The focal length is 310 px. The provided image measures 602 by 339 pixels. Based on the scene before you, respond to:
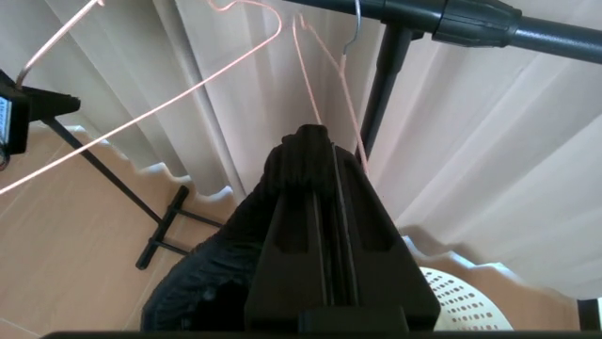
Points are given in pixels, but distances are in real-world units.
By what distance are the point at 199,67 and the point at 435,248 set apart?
1097 mm

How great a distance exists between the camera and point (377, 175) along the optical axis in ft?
3.018

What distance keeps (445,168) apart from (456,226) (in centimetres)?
36.0

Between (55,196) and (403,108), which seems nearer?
(403,108)

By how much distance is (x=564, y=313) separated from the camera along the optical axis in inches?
46.91

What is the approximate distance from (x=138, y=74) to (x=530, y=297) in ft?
5.349

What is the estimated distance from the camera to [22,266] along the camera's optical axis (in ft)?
4.200

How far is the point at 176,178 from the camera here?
4.485 ft

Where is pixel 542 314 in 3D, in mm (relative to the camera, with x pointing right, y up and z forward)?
(975, -572, 1190)

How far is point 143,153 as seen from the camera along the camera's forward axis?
125.0 cm

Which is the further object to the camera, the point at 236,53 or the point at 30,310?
the point at 30,310

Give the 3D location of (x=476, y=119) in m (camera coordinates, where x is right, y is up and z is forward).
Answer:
(0.359, 0.104, 0.602)

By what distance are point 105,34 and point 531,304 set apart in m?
1.709

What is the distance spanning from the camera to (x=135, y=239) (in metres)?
1.347

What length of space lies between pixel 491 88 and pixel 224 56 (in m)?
0.549

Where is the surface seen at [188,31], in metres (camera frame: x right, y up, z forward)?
(-0.232, 0.298, 0.644)

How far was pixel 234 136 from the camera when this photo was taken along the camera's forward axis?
994 mm

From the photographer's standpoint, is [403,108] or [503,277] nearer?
[403,108]

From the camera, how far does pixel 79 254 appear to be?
4.304ft

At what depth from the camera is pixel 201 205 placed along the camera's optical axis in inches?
55.60

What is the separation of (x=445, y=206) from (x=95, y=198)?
1.520 meters
